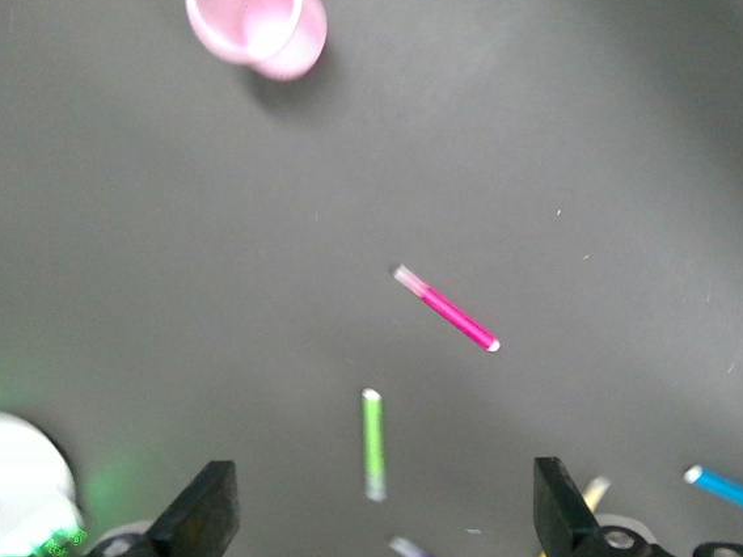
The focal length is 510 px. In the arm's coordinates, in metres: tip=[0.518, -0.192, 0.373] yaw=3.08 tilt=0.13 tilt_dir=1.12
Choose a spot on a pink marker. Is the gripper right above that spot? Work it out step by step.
Pink marker: at (405, 275)
Spot straight below the gripper: (426, 286)
Error right in the image ≈ -0.021 m
Error up in the image ≈ 0.012 m
Image right, in the arm's axes = (cos(yaw), sin(yaw)) = (cos(3.08), sin(3.08)) = (-0.998, 0.062)
Image up, in the arm's axes = (-sin(yaw), cos(yaw)) = (-0.062, -0.998)
Move = error right * image right + error up * image up = -0.021 * (-0.998, 0.062) + 0.012 * (-0.062, -0.998) = (0.020, -0.013) m
New position = tip + move = (0.518, -0.192) + (0.020, -0.013) = (0.538, -0.205) m
Length of the move = sqrt(0.020^2 + (-0.013)^2) = 0.024 m
Lined up (within 0.02 m)? 0.024 >= 0.02, so no
